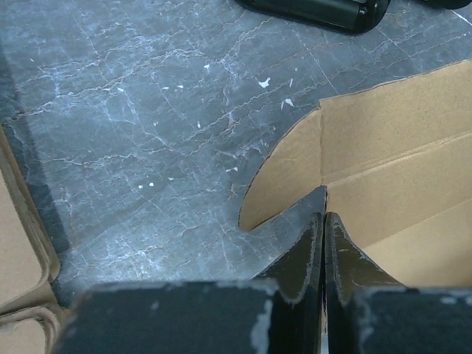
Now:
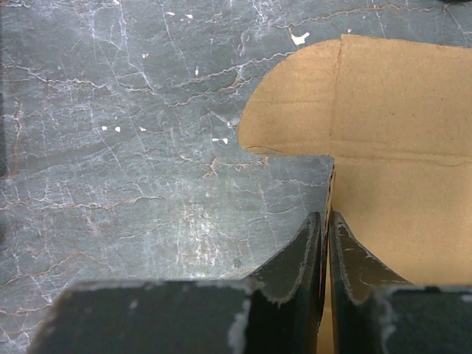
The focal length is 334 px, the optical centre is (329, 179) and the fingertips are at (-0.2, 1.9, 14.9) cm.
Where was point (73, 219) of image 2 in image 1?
[137, 264]
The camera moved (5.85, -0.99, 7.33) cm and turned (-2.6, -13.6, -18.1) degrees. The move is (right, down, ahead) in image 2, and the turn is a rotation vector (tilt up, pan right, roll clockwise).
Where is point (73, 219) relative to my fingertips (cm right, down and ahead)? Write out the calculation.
Same point in image 1: (137, 264)
Lens distortion: small
Corrected for the turn = (137, 264) rotated by (2.6, 13.6, 18.1) degrees = (219, 195)
Shift in x = 219 − 73 = 146 px
Pixels from centre = 219 − 329 = -110 px
Depth = (focal length × move right − pixels from centre × move ahead) ÷ shift = (334 × 5.85 − (-110) × 7.33) ÷ 146 = (1953.9 − (-806.3)) ÷ 146 = 2760.2 ÷ 146 = 18.9 cm
Right of the camera ≈ -14.7 cm
Down from the camera ≈ 2.3 cm
From the fingertips = (right, down, depth) − fingertips = (-14.7, 2.3, 18.9) − (-0.2, 1.9, 14.9) = (-14.5, 0.4, 4.0) cm
Is that point where the fingertips would close? no
